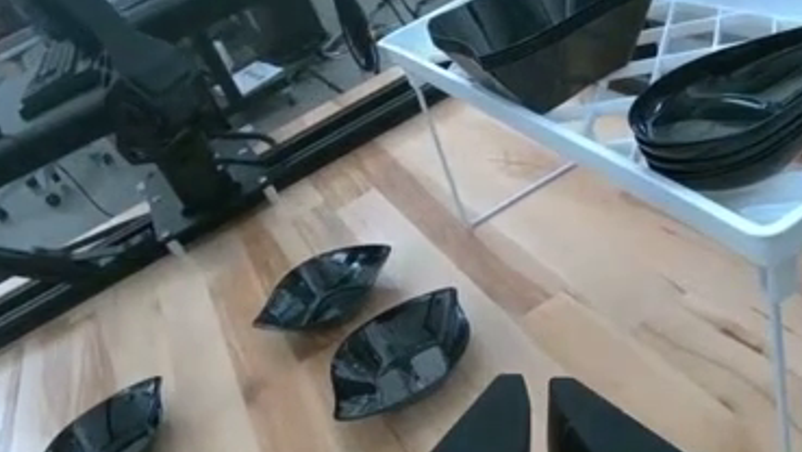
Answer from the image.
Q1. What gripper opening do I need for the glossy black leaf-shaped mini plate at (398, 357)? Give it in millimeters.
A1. Best guess: 88 mm.

